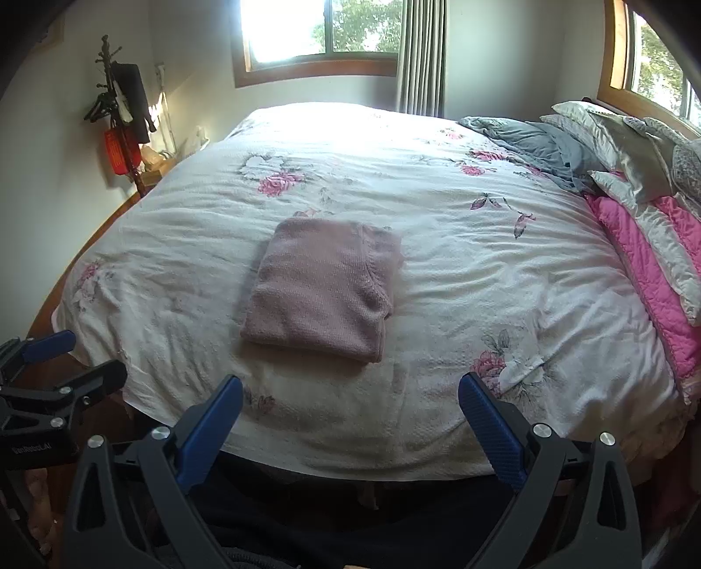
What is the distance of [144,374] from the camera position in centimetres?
35.6

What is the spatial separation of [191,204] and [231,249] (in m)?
0.25

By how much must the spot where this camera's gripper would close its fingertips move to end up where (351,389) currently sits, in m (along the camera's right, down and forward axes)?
(-0.001, 0.093, 0.240)

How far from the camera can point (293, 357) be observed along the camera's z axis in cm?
39.0

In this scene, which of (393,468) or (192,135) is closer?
(393,468)

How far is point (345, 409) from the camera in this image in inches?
14.25

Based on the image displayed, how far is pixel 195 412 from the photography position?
0.09 meters

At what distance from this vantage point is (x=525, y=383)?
1.133 feet

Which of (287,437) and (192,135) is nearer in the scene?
(287,437)

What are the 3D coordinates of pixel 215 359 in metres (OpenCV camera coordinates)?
(-0.216, 0.097, 0.382)

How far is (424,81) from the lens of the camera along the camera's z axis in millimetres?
1403

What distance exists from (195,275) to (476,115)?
2205 mm

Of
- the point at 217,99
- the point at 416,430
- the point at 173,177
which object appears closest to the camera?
the point at 416,430

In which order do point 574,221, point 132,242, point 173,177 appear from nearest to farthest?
1. point 132,242
2. point 574,221
3. point 173,177

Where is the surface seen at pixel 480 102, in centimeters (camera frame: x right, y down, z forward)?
(100.3, -152.0, 147.9)

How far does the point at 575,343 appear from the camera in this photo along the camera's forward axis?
1.183ft

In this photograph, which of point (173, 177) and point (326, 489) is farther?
point (173, 177)

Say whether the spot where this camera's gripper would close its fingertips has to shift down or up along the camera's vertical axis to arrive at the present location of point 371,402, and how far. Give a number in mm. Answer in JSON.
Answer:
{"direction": "down", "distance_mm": 111}

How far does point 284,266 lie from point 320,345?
0.456 ft

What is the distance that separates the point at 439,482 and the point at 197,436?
0.45m

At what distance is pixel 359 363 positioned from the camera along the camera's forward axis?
383 mm

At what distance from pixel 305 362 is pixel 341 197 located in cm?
42.9

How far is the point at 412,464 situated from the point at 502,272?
1.261 ft

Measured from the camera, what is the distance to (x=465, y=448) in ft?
1.09

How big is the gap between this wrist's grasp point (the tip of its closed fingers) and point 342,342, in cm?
23.9

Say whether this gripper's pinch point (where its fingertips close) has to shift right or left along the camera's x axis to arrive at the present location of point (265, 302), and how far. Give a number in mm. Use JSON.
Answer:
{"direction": "left", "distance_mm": 128}

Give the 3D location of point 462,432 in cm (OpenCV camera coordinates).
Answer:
(16.3, 19.6, 33.6)
